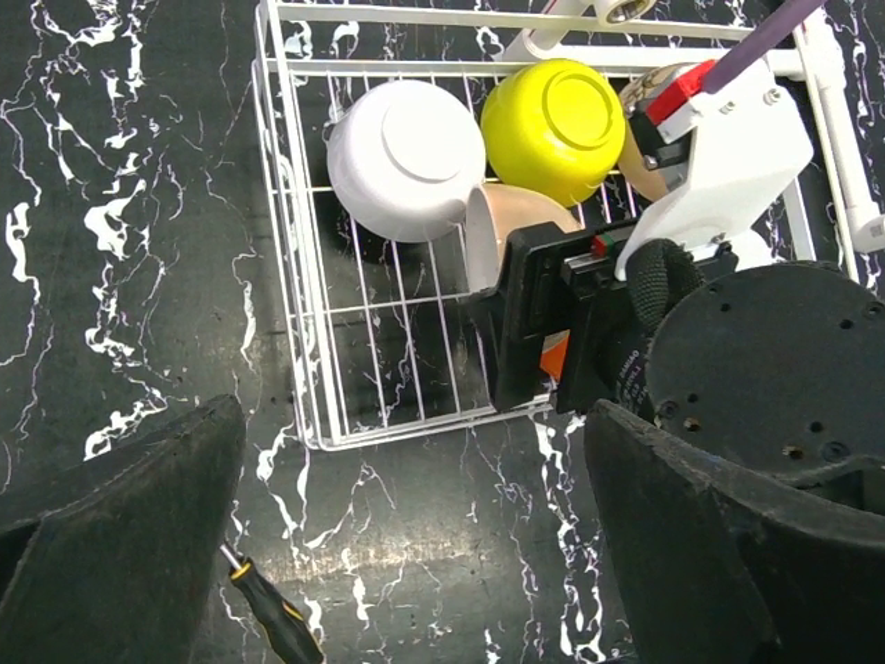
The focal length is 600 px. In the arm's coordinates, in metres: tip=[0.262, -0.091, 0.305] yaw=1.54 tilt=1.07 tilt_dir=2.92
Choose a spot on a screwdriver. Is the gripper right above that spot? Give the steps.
Screwdriver: at (280, 619)
Spot straight below the gripper: (278, 426)
Offset right in the image ≈ 0.003 m
Offset up in the image ≈ -0.124 m
Image right, in the arm's axes = (cos(yaw), sin(yaw)) = (cos(1.54), sin(1.54)) = (0.031, 1.000)
Image up, in the arm's axes = (-sin(yaw), cos(yaw)) = (-1.000, 0.031)
Move = offset right × image right + offset up × image up = 0.003 × (0.031, 1.000) + (-0.124) × (-1.000, 0.031) = (0.124, -0.001) m
Target = tip + move = (0.262, -0.091) + (0.124, -0.001) = (0.386, -0.092) m
Length of the move = √(0.124² + (-0.001)²) = 0.124 m
Lined up (within 0.02 m)? 0.124 ≥ 0.02, so no
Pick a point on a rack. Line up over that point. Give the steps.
Rack: at (382, 335)
Spot straight below the gripper: (278, 426)
Offset right in the image ≈ 0.074 m
Offset up in the image ≈ 0.068 m
Image right, in the arm's axes = (cos(yaw), sin(yaw)) = (cos(1.54), sin(1.54)) = (0.031, 1.000)
Image up, in the arm's axes = (-sin(yaw), cos(yaw)) = (-1.000, 0.031)
Move = offset right × image right + offset up × image up = 0.074 × (0.031, 1.000) + 0.068 × (-1.000, 0.031) = (-0.066, 0.076) m
Target = tip + move = (0.262, -0.091) + (-0.066, 0.076) = (0.196, -0.015) m
Length of the move = √((-0.066)² + 0.076²) = 0.101 m
Lined up already (within 0.02 m)? 0.101 ≥ 0.02, so no
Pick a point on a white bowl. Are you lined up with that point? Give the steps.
White bowl: at (405, 145)
Spot straight below the gripper: (278, 426)
Offset right in the image ≈ 0.059 m
Offset up in the image ≈ 0.171 m
Image right, in the arm's axes = (cos(yaw), sin(yaw)) = (cos(1.54), sin(1.54)) = (0.031, 1.000)
Image up, in the arm's axes = (-sin(yaw), cos(yaw)) = (-1.000, 0.031)
Move = offset right × image right + offset up × image up = 0.059 × (0.031, 1.000) + 0.171 × (-1.000, 0.031) = (-0.169, 0.064) m
Target = tip + move = (0.262, -0.091) + (-0.169, 0.064) = (0.093, -0.027) m
Length of the move = √((-0.169)² + 0.064²) = 0.181 m
Lined up (within 0.02 m)? 0.181 ≥ 0.02, so no
